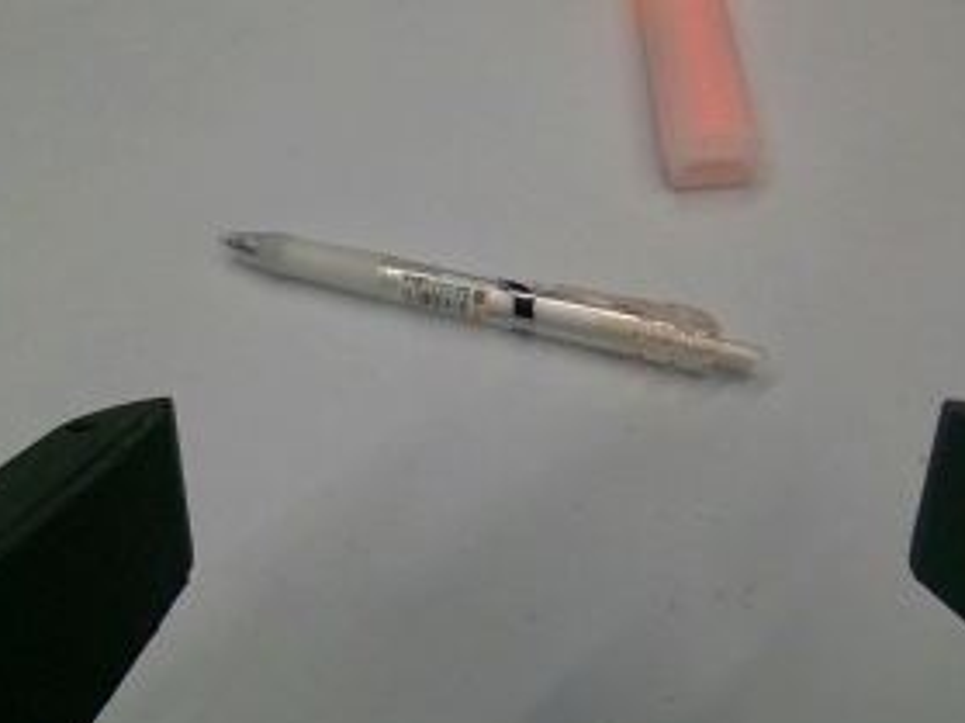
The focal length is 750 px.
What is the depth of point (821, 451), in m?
0.165
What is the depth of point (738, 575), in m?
0.153
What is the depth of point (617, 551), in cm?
15.9
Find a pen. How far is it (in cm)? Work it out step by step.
Location: (489, 302)
Opposite edges: (225, 246), (757, 353)
Apparent size = sqrt((757 - 225)^2 + (353 - 246)^2) = 543 px
True size: about 14.8 cm
Depth = focal length * true size / apparent size = 750 * 14.8 / 543 = 20.4 cm
